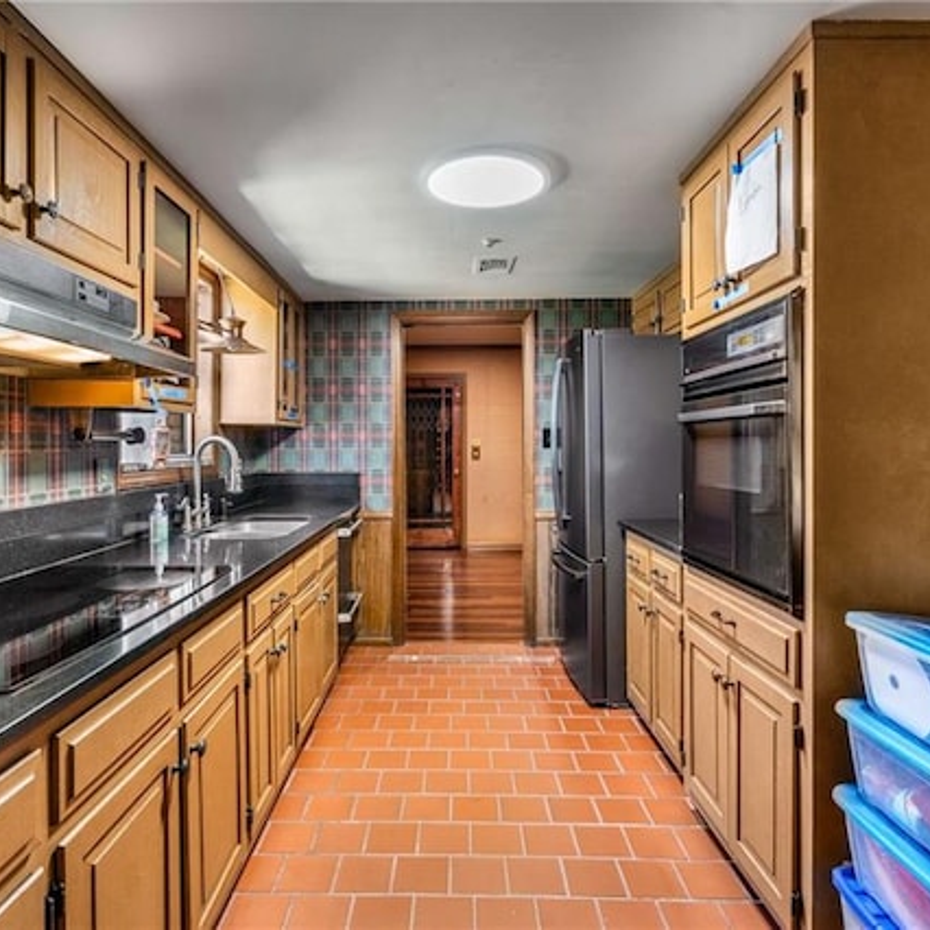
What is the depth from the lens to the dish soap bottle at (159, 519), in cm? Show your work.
Edge pixels: (158, 492), (159, 545)
Actual span across the line of sight: about 20.0 cm
Span in pixels = sqrt((159 - 158)^2 + (545 - 492)^2) = 53 px
Focal length: about 620 px
Depth = focal length * actual span / span in pixels = 620 * 20.0 / 53 = 234.0 cm
